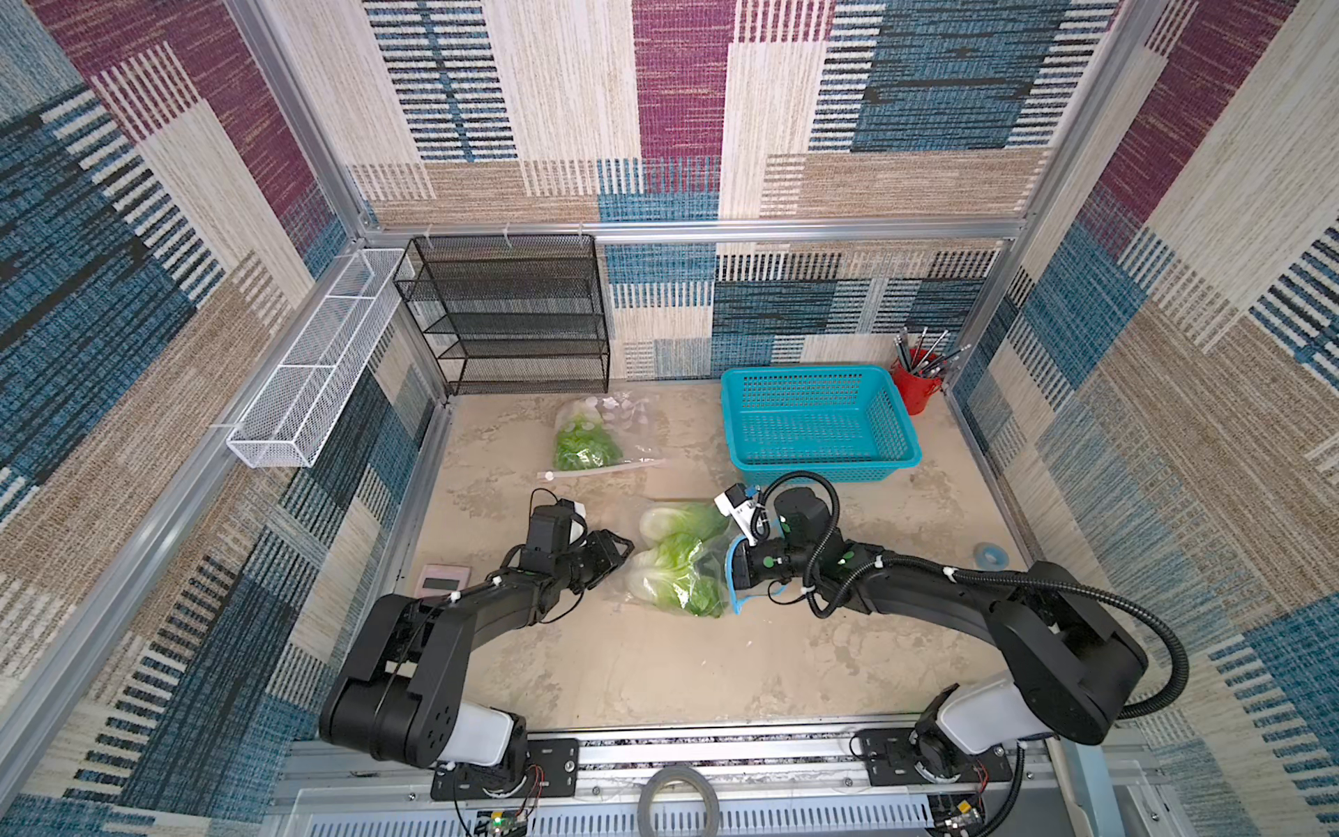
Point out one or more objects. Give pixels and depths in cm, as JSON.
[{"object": "clear pink-zip lettuce bag", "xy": [602, 431], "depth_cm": 104.6}, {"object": "grey tape roll", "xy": [670, 775], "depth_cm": 71.9}, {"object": "black wire shelf rack", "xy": [508, 314], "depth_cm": 112.2}, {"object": "red utensil cup", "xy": [918, 386], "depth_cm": 109.6}]
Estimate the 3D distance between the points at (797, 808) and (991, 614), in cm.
43.7
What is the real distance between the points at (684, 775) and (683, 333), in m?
0.822
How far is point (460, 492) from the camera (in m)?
1.055
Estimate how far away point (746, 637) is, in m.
0.863
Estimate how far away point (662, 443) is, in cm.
112.2
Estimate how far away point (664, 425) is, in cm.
115.0
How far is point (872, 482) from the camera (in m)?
1.043
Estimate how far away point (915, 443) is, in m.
0.986
